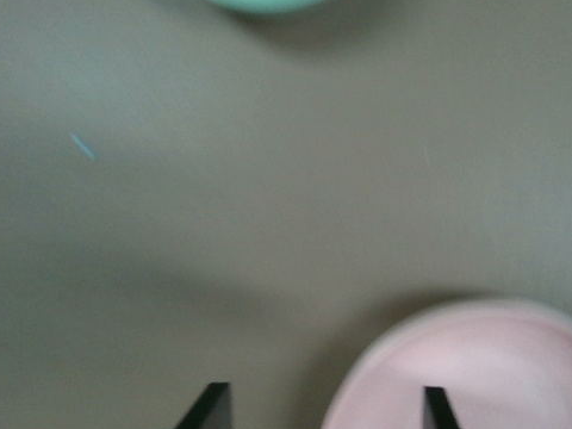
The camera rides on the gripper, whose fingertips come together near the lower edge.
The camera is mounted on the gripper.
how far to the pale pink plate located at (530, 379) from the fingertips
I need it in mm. Approx. 164 mm.
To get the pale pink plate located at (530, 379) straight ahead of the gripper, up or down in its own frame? Down.
